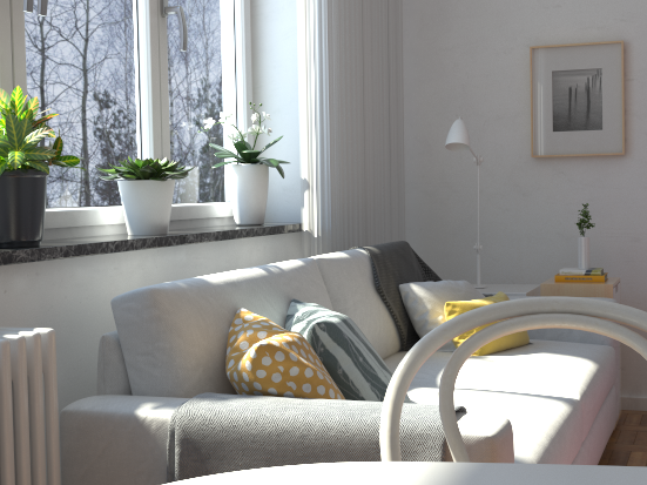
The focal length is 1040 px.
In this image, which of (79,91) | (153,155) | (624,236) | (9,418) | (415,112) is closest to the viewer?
(9,418)

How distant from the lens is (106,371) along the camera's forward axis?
241 centimetres

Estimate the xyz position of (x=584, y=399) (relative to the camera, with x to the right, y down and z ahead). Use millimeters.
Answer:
(784, 473, 3112)

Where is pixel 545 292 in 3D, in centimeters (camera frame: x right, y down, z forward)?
(94, 21, 440)

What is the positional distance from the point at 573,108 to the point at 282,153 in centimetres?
154

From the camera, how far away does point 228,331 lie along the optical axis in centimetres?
257

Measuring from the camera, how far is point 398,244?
4.16 m

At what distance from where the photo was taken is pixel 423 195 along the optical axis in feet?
17.0

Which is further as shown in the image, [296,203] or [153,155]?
[296,203]

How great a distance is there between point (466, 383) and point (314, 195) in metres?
1.04

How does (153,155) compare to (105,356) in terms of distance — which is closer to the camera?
(105,356)

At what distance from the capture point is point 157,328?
2.38 m

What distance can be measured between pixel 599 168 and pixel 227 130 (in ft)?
6.15

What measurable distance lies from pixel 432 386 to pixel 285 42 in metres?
1.61

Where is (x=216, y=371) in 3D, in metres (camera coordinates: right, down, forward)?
(-0.25, 0.31, 2.47)

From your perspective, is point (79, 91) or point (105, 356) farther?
point (79, 91)

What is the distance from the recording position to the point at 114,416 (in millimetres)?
2224

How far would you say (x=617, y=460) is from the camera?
13.0ft

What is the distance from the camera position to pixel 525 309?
123cm

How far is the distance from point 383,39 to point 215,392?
268cm

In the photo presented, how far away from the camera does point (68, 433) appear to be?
7.44 feet

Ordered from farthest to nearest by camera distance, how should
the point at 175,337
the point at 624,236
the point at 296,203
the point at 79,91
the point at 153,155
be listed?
the point at 624,236
the point at 296,203
the point at 153,155
the point at 79,91
the point at 175,337

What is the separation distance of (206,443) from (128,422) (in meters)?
0.19
